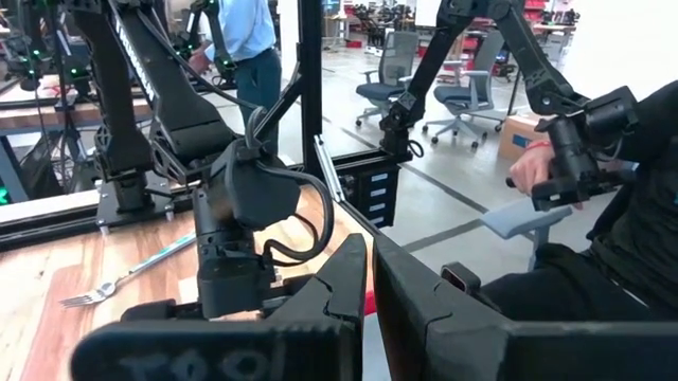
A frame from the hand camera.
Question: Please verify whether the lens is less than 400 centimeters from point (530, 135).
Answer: Yep

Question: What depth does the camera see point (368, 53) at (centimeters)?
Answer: About 522.9 centimeters

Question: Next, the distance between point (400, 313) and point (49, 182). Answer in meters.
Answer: About 2.363 meters

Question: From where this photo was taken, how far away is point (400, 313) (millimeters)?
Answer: About 71 millimeters

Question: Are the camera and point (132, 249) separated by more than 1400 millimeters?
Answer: Nope

